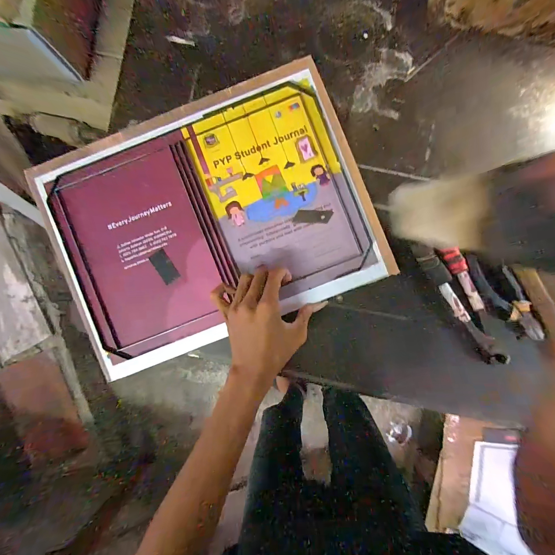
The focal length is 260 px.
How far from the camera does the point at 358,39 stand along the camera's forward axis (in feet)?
1.236

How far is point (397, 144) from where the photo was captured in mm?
377

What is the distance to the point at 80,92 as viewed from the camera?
1.917ft

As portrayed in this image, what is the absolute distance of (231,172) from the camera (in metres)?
0.361

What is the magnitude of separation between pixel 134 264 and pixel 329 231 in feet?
0.888

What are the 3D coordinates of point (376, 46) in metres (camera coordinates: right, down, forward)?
(0.141, -0.330, 0.375)

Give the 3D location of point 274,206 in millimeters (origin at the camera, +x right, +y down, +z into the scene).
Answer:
(-4, -97, 360)

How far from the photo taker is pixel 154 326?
364mm

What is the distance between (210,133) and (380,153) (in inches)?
9.50

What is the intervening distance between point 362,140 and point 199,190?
0.243m

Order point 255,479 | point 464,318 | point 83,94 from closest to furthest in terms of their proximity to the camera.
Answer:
point 255,479 < point 464,318 < point 83,94

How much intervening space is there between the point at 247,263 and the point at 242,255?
0.014 meters

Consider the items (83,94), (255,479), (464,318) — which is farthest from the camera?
(83,94)

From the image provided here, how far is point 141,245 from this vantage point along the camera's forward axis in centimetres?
36.2

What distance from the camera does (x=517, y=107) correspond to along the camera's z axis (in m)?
0.378

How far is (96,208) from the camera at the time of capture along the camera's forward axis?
14.08 inches

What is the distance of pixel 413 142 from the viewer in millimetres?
376

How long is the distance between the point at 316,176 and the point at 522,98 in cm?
32.2

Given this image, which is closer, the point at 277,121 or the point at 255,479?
the point at 255,479

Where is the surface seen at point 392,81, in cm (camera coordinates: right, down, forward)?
(16.3, -27.8, 37.3)

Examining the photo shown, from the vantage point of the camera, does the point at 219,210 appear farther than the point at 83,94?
No

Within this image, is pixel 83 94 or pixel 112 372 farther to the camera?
pixel 83 94

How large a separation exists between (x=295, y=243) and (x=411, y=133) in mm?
233
